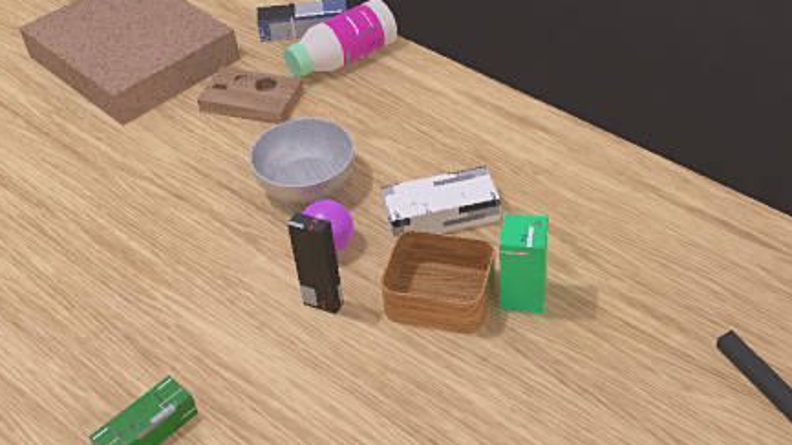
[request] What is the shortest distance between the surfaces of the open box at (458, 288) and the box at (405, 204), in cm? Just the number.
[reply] 2
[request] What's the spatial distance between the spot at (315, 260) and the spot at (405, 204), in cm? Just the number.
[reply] 11
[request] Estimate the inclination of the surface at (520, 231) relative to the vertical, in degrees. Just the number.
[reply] 90
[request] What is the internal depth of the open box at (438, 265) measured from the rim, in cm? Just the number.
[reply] 3
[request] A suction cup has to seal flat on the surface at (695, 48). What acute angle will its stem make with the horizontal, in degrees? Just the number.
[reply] 0
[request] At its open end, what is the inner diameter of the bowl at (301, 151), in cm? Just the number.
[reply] 8
